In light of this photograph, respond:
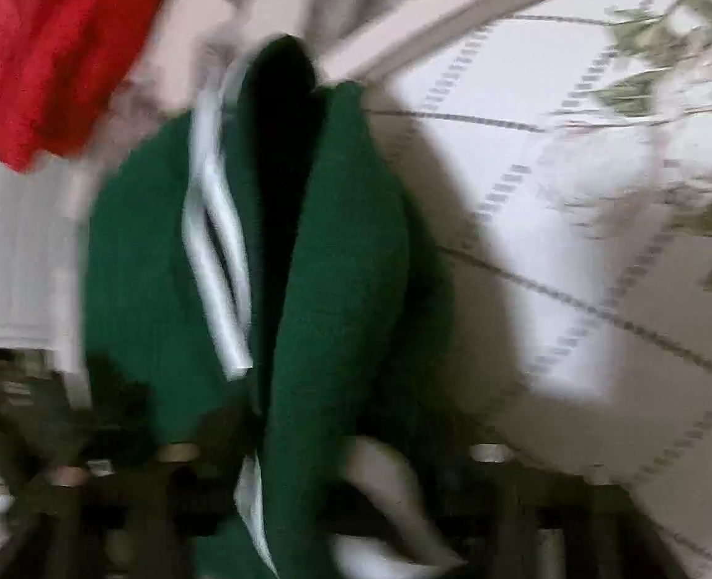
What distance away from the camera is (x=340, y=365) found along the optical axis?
0.315 feet

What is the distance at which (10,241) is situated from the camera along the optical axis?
1.016 m

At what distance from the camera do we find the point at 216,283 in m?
0.140

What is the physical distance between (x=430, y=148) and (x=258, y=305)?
0.079m

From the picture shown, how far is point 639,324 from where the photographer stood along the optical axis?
0.083 metres

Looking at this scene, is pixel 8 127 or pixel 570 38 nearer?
pixel 570 38

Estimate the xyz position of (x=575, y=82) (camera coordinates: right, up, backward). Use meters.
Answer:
(0.069, 0.061, -0.091)

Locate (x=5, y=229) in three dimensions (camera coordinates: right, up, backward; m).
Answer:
(-1.330, 0.214, -0.998)

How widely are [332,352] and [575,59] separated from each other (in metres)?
0.116

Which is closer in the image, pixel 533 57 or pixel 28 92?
pixel 533 57

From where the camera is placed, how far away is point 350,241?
10.6cm

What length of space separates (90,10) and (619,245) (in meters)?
0.716

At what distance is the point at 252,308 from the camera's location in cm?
12.4

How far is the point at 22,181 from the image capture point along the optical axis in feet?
3.460

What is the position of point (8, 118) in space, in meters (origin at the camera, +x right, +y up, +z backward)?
(-0.637, 0.316, -0.435)

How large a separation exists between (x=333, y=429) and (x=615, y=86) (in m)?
0.126

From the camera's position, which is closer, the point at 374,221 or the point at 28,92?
the point at 374,221

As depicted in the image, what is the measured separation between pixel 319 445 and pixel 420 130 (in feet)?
0.350

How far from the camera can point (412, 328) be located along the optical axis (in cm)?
12.5

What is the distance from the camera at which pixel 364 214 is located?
0.110 meters
